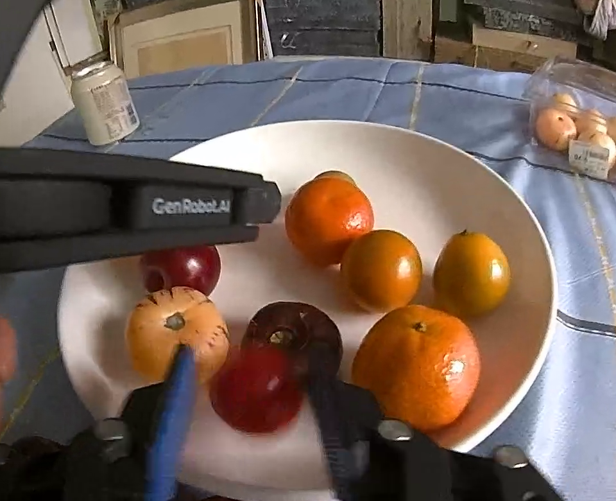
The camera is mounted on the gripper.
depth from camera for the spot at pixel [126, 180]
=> 2.7 inches
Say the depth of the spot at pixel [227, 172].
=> 3.6 inches
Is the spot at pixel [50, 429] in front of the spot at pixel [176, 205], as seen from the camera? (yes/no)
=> no
